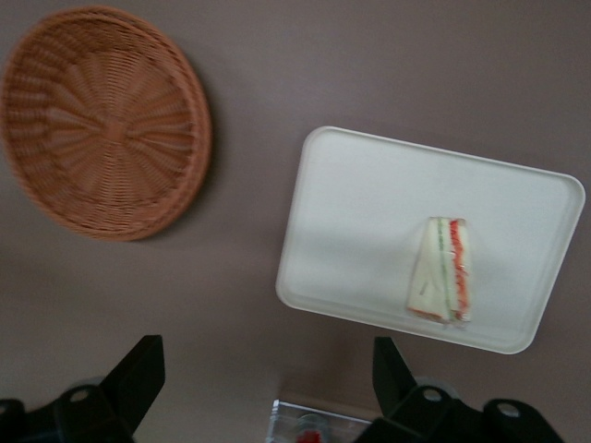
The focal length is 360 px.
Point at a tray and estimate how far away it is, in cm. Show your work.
Location: (367, 193)
Edge pixels: (290, 214), (558, 269)
Size in pixels = √((558 − 290)² + (269 − 214)²) = 274 px
Actual size ≈ 38.3 cm
Depth = focal length × actual size ÷ size in pixels = 360 × 38.3 ÷ 274 = 50.3 cm
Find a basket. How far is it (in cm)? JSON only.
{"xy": [107, 124], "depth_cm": 50.1}
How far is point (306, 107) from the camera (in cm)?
48.5
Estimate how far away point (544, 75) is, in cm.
45.0
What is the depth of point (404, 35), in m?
0.456
